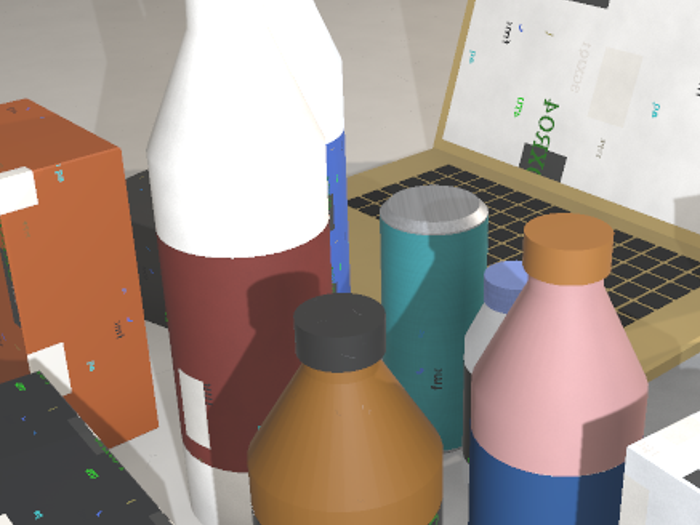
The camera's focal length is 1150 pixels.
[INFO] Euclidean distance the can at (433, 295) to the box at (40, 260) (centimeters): 18.7
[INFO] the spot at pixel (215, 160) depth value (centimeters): 46.0
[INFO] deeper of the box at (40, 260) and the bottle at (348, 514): box
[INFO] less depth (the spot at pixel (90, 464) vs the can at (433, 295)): spot at pixel (90, 464)
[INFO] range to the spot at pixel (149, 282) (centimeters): 72.0
